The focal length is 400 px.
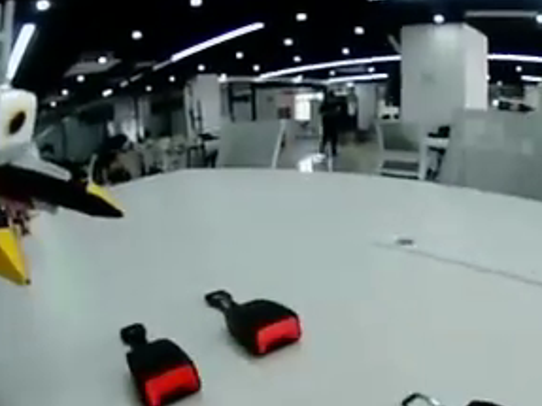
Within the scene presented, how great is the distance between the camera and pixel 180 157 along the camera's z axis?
16.579 ft

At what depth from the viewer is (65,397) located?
29.0cm

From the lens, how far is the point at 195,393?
0.944ft

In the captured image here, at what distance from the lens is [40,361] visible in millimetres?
351

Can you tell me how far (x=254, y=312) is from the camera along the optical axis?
1.179 ft

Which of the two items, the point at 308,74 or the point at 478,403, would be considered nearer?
the point at 478,403

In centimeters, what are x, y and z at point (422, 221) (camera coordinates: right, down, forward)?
(29.2, 2.9, 74.2)

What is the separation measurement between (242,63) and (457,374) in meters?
6.879

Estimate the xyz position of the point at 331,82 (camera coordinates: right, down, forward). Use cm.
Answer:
(90.0, -198.3, 620.6)

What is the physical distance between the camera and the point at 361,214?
0.811 m

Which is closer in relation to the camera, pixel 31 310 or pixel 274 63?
pixel 31 310

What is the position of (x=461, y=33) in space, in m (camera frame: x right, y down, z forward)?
(2.207, -2.273, 4.278)

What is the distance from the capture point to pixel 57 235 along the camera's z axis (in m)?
0.933

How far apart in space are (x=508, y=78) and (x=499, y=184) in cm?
595.3

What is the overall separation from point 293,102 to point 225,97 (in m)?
1.106

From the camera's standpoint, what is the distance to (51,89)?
18.571ft

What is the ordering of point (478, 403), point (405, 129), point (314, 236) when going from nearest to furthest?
point (478, 403) → point (314, 236) → point (405, 129)

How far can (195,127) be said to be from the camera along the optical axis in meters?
6.253

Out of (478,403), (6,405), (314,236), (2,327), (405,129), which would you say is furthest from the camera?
(405,129)

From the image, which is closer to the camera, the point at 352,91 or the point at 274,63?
the point at 352,91

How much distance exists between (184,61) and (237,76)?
3.102 ft

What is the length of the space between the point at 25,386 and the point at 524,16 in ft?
19.178

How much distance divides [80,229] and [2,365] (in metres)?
0.635
